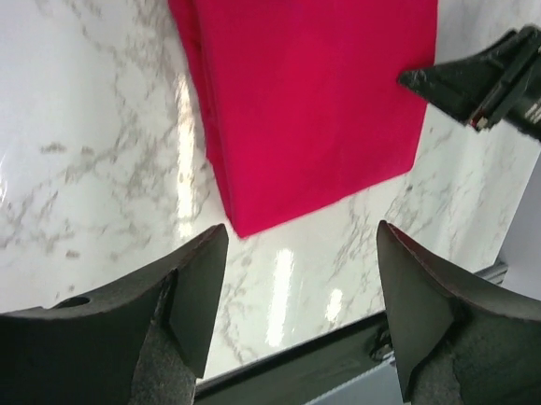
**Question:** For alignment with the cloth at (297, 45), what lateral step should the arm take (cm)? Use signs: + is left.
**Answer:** 0.3

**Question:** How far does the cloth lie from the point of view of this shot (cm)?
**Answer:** 28.9

